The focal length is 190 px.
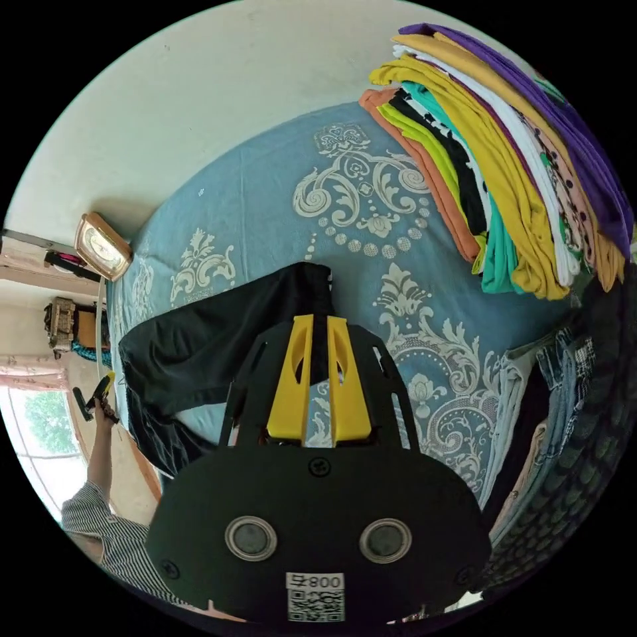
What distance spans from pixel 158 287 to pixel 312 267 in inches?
17.66

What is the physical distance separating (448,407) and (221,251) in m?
0.42

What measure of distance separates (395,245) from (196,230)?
407mm

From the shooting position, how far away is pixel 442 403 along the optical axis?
0.577 ft

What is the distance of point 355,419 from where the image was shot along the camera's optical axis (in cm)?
6.3

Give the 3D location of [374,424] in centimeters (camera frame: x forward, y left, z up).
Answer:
(6.1, -2.0, -3.7)

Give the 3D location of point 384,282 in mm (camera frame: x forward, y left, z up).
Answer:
(207, -74, 49)

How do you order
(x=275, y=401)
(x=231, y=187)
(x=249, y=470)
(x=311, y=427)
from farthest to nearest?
(x=231, y=187)
(x=311, y=427)
(x=275, y=401)
(x=249, y=470)

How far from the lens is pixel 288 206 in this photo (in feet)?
0.84

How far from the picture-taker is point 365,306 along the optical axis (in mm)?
213

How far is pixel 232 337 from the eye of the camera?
0.834 feet

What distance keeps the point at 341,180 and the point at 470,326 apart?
10.44 inches

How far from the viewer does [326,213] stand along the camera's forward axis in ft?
0.77

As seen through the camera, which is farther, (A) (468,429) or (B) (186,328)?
(B) (186,328)

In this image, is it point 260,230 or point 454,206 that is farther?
point 260,230

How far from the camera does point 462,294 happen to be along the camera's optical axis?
176 mm

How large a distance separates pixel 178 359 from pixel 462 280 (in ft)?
1.63

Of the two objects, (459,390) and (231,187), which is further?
(231,187)

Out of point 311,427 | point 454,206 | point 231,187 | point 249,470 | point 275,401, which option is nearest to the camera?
point 249,470

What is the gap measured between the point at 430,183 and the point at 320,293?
200mm

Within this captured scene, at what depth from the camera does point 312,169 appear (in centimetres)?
24.6

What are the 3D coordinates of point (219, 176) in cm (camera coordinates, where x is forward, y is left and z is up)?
(31.9, 24.3, 35.3)

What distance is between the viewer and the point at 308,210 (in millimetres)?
244
